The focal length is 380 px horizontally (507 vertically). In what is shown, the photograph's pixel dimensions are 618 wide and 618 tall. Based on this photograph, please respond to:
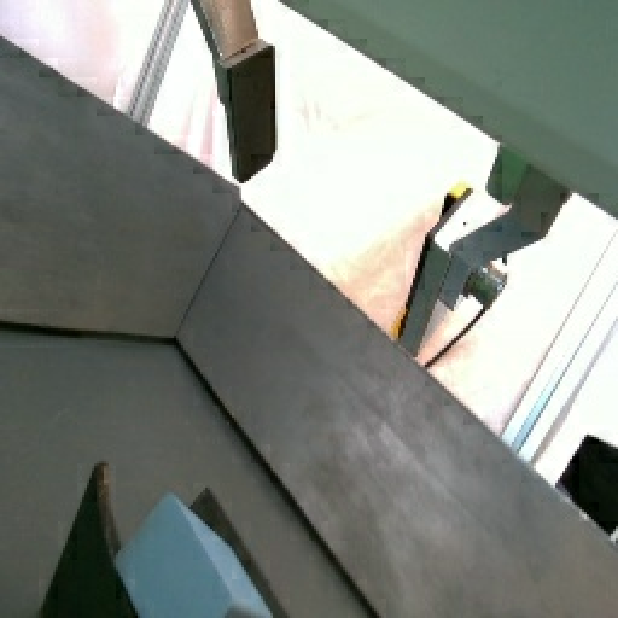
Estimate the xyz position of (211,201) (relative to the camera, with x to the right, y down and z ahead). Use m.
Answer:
(-0.136, -0.124, 0.568)

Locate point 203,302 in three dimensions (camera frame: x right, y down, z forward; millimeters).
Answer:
(-134, -9, 517)

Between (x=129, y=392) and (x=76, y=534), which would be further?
(x=129, y=392)

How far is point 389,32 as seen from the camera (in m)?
0.075

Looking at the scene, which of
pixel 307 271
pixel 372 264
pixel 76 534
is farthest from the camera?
pixel 372 264

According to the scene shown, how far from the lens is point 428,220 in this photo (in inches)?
22.30

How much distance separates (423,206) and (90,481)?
1.699 feet

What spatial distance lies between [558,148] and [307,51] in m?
0.759

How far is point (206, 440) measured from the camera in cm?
38.8

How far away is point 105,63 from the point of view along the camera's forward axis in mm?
883

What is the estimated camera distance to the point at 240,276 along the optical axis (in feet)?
1.777

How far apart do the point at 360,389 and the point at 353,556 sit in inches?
5.55

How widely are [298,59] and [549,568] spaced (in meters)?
0.717

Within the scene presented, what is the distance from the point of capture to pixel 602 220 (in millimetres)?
463

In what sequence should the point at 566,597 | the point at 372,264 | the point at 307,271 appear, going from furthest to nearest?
the point at 372,264, the point at 307,271, the point at 566,597

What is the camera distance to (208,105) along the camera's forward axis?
81.1 centimetres

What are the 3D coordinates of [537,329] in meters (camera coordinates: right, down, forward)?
(0.307, 0.018, 0.490)

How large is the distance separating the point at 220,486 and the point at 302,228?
1.324 feet

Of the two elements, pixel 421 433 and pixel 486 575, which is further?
pixel 421 433

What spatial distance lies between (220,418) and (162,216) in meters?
0.212

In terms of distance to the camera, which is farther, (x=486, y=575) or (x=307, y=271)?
(x=307, y=271)

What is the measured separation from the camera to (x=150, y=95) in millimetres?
889

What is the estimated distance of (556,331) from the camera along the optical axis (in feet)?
1.568
